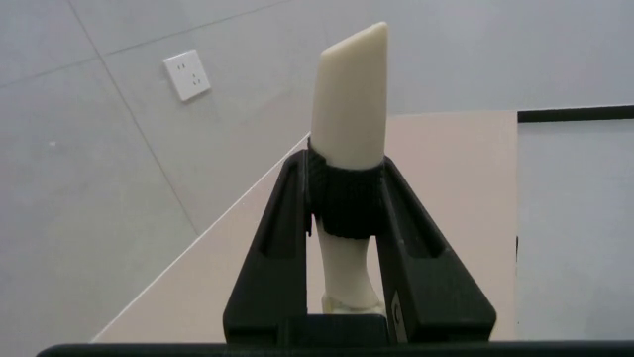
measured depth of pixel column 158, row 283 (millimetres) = 670
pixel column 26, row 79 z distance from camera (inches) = 19
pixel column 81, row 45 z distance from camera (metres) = 0.55
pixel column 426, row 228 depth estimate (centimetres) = 8
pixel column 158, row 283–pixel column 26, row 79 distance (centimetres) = 42
